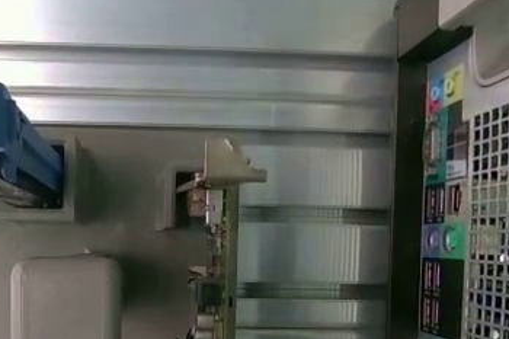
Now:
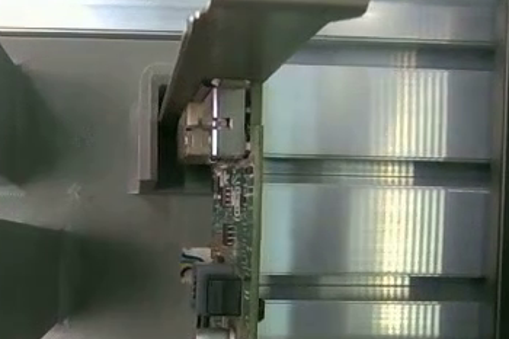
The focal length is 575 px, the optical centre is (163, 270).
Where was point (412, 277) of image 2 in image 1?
[338, 284]
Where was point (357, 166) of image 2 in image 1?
[302, 211]
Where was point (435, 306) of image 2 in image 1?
[353, 302]
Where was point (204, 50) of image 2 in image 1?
[200, 183]
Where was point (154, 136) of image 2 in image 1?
[173, 200]
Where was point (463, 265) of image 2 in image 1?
[371, 276]
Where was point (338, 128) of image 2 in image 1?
[290, 187]
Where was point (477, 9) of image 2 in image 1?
[381, 109]
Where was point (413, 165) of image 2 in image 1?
[339, 210]
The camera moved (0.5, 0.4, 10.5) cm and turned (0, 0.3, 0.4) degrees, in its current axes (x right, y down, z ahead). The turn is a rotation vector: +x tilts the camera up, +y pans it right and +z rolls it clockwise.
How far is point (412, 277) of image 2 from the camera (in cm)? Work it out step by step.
Match in image 1: (338, 284)
Lens distortion: small
With the camera's turn undone = (338, 284) rotated by (0, -0.3, -0.4) degrees = (335, 283)
Disparity in x = 335 - 412 = -77 px
Pixels from centre = 335 - 163 = 172 px
Depth = (focal length * move right - pixels from centre * move ahead) / disparity = (575 * 0.5 - 172 * 10.5) / (-77) = (287.5 - 1806) / (-77) = -1518.5 / (-77) = 19.7 cm
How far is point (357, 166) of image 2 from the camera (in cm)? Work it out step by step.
Match in image 1: (302, 211)
Lens distortion: small
With the camera's turn undone = (302, 211) rotated by (0, -0.3, -0.4) degrees = (298, 210)
Disparity in x = 298 - 357 = -59 px
Pixels from centre = 298 - 163 = 135 px
Depth = (focal length * move right - pixels from centre * move ahead) / disparity = (575 * 0.5 - 135 * 10.5) / (-59) = (287.5 - 1417.5) / (-59) = -1130 / (-59) = 19.2 cm
